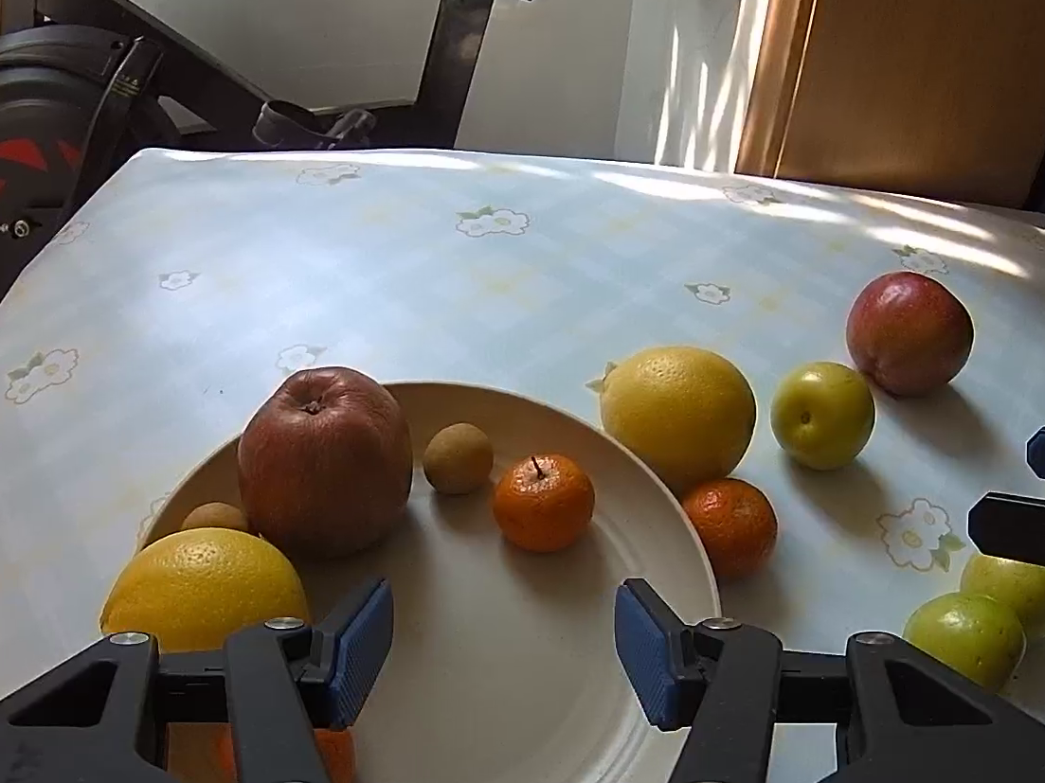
[request] Is it false or true that the lemon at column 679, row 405 lies on the side of the dark red apple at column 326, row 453 opposite the left?
[reply] true
[request] Reading the scene right to left like a line of text, which comes first, the lemon or the dark red apple?
[reply] the lemon
